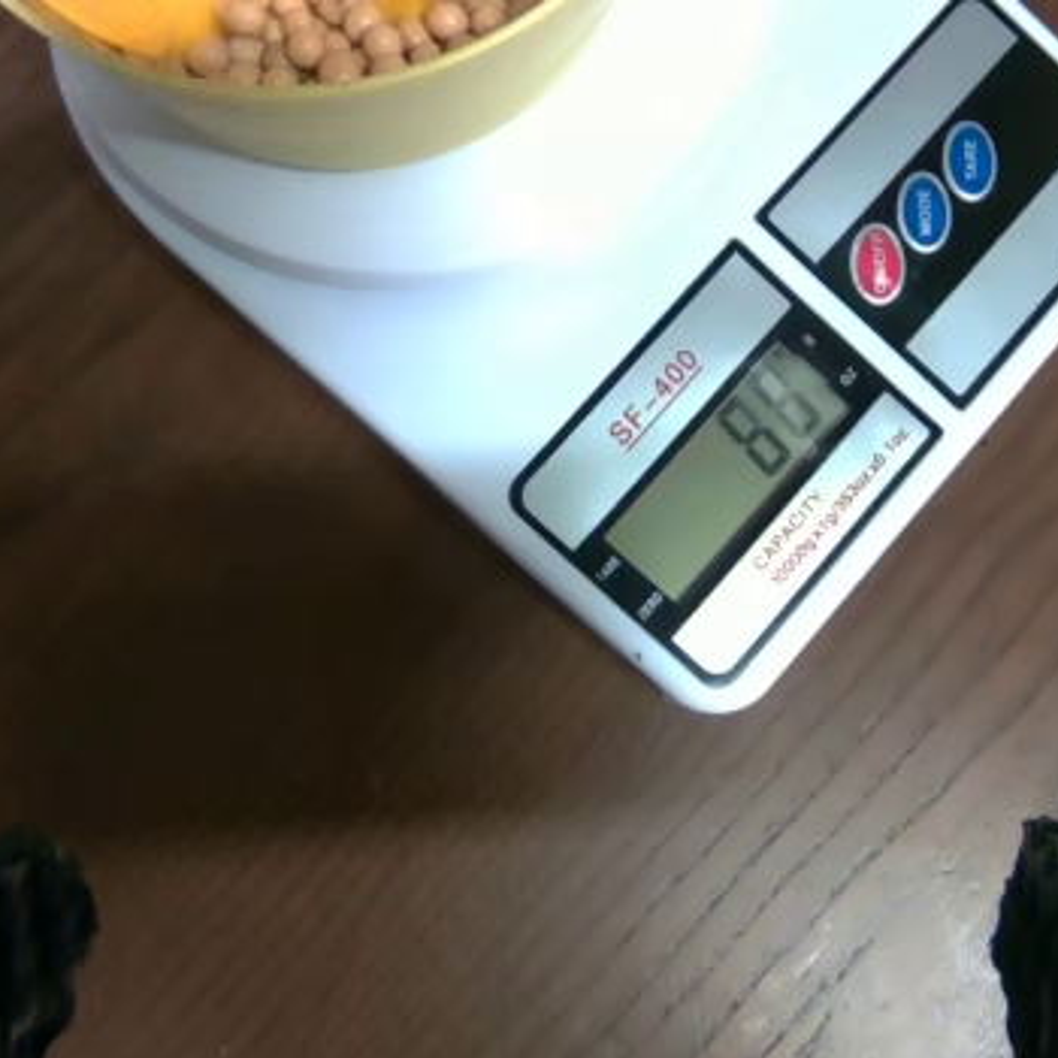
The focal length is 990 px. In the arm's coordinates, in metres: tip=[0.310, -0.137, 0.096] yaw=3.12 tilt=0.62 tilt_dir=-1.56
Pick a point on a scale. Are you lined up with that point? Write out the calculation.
Scale: at (681, 315)
Where the gripper would land if lowered vertically: (555, 799)
Offset right in the picture ≈ 0.023 m
Offset up in the picture ≈ 0.092 m
Picture right, in the arm's axes = (cos(yaw), sin(yaw)) = (cos(3.12), sin(3.12)) = (-1.000, 0.022)
Picture up, in the arm's axes = (-sin(yaw), cos(yaw)) = (-0.022, -1.000)
Move = offset right * picture right + offset up * picture up = 0.023 * (-1.000, 0.022) + 0.092 * (-0.022, -1.000) = (-0.025, -0.091) m
Target = tip + move = (0.310, -0.137) + (-0.025, -0.091) = (0.285, -0.228) m
Length of the move = sqrt((-0.025)^2 + (-0.091)^2) = 0.094 m
Lined up (within 0.02 m)? 0.094 >= 0.02, so no
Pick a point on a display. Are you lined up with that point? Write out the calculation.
Display: at (748, 448)
Where the gripper would land if lowered vertically: (555, 799)
Offset right in the picture ≈ 0.036 m
Offset up in the picture ≈ 0.067 m
Picture right, in the arm's axes = (cos(yaw), sin(yaw)) = (cos(3.12), sin(3.12)) = (-1.000, 0.022)
Picture up, in the arm's axes = (-sin(yaw), cos(yaw)) = (-0.022, -1.000)
Move = offset right * picture right + offset up * picture up = 0.036 * (-1.000, 0.022) + 0.067 * (-0.022, -1.000) = (-0.037, -0.066) m
Target = tip + move = (0.310, -0.137) + (-0.037, -0.066) = (0.273, -0.203) m
Length of the move = sqrt((-0.037)^2 + (-0.066)^2) = 0.076 m
Lined up (within 0.02 m)? 0.076 >= 0.02, so no
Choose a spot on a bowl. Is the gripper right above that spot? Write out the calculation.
Bowl: at (394, 119)
Where the gripper would land if lowered vertically: (555, 799)
Offset right in the picture ≈ -0.025 m
Offset up in the picture ≈ 0.107 m
Picture right, in the arm's axes = (cos(yaw), sin(yaw)) = (cos(3.12), sin(3.12)) = (-1.000, 0.022)
Picture up, in the arm's axes = (-sin(yaw), cos(yaw)) = (-0.022, -1.000)
Move = offset right * picture right + offset up * picture up = -0.025 * (-1.000, 0.022) + 0.107 * (-0.022, -1.000) = (0.023, -0.108) m
Target = tip + move = (0.310, -0.137) + (0.023, -0.108) = (0.333, -0.245) m
Length of the move = sqrt(0.023^2 + (-0.108)^2) = 0.110 m
Lined up (within 0.02 m)? 0.110 >= 0.02, so no
